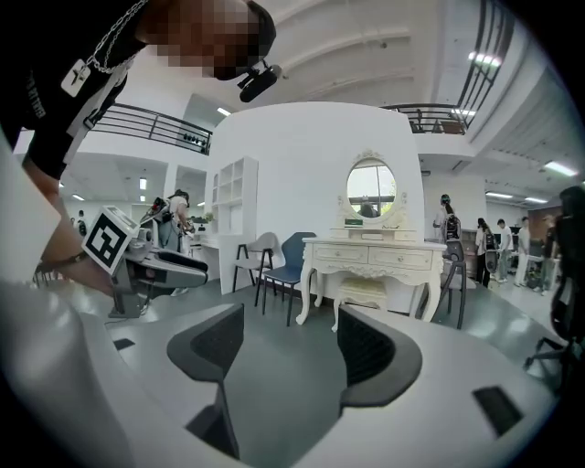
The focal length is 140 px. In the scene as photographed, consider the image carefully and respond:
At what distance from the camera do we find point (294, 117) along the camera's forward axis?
55.60 inches

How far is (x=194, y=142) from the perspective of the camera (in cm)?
236.8

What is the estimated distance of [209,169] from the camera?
8.158ft

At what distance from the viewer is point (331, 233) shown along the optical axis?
1.19 m

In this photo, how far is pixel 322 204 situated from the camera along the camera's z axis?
4.354 feet

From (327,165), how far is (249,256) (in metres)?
1.42

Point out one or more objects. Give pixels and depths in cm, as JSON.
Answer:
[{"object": "desk", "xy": [369, 256], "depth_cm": 80.7}]

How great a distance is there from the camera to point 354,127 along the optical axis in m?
1.08

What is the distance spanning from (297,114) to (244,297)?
235.8 centimetres

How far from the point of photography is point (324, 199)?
1.31 m

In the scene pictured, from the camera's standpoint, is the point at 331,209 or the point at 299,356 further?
the point at 331,209

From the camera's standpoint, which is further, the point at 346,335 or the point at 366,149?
the point at 366,149

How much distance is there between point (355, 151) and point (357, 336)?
1461 mm

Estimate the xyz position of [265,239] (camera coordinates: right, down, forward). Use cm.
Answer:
(-32.4, 3.8, 166.9)

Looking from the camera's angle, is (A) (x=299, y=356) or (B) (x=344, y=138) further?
(B) (x=344, y=138)

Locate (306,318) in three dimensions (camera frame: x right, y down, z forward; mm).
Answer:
(138, 761, 1166)

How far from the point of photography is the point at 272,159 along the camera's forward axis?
5.303ft

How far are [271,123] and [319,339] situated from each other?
2.52 metres
